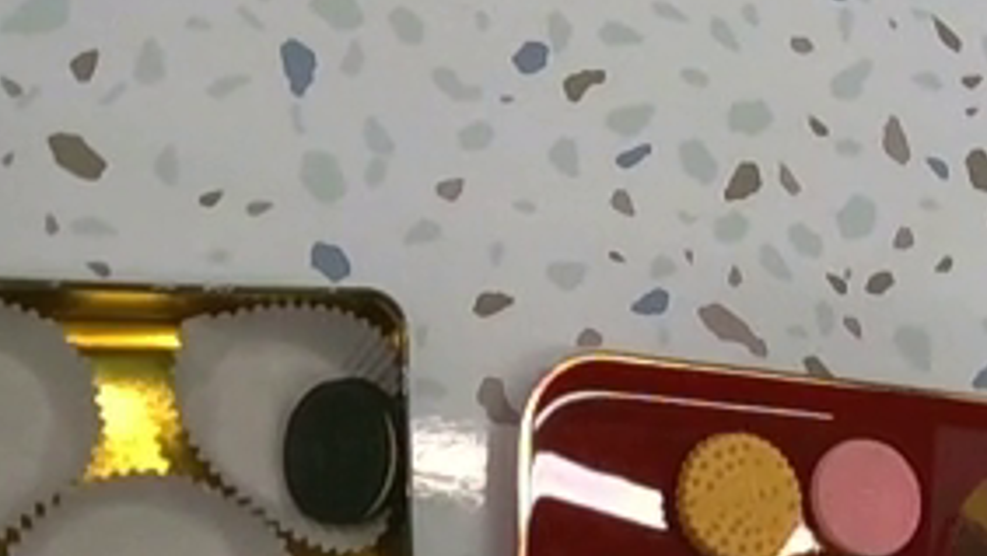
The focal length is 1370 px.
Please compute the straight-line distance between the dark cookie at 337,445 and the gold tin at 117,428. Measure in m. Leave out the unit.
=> 0.068
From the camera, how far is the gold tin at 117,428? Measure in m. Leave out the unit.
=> 0.420
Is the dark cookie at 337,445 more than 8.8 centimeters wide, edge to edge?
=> No
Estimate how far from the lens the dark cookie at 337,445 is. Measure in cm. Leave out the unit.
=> 43.1
